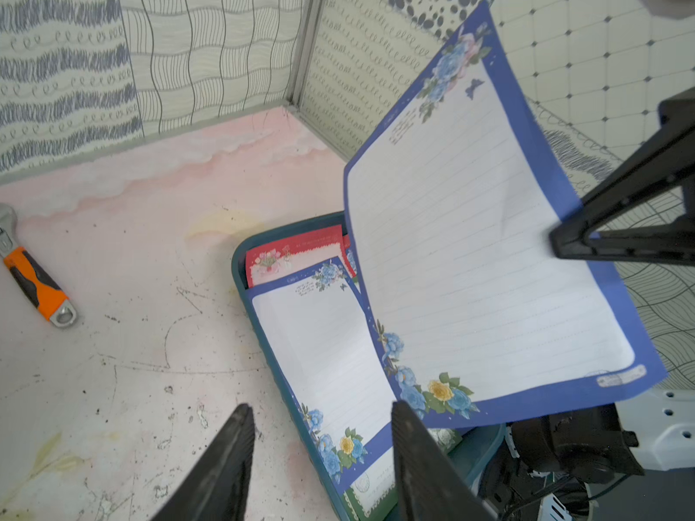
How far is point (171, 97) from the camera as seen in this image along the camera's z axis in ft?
1.664

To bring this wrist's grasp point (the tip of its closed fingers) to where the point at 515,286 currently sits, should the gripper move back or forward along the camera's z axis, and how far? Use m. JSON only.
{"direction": "forward", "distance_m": 0.083}

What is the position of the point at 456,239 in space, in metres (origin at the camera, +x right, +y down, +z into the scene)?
(0.067, -0.012, 0.190)

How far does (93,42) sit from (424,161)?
19.39 inches

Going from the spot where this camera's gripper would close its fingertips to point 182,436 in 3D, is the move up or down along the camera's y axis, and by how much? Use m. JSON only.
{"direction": "down", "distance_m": 0.128}

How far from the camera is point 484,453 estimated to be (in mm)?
362

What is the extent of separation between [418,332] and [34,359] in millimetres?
391

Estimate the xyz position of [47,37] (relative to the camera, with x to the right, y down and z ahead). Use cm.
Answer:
(-37.9, -26.4, 33.0)

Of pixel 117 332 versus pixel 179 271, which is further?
pixel 179 271

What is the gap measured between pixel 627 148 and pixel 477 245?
1.520ft

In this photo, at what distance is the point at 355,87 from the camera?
26.46 inches

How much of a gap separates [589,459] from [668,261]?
29.4cm

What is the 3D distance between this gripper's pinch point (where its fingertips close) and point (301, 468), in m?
0.292

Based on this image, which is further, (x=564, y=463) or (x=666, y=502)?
(x=666, y=502)

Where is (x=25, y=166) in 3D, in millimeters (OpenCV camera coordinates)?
(-485, -132, 395)

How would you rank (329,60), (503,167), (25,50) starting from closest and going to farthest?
(503,167) < (25,50) < (329,60)

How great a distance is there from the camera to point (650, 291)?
0.542 meters

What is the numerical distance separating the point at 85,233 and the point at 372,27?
618mm

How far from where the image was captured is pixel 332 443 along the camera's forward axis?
0.340 meters

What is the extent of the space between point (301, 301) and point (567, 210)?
0.331 m

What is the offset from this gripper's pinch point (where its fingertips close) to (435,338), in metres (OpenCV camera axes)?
(0.069, 0.003, 0.118)

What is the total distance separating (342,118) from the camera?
28.91 inches

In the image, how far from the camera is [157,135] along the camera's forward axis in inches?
20.56

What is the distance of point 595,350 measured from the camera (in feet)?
0.587

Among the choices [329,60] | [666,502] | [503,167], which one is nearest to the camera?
[503,167]

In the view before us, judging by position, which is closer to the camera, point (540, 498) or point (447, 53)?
point (447, 53)

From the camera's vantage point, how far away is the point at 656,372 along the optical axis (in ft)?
0.589
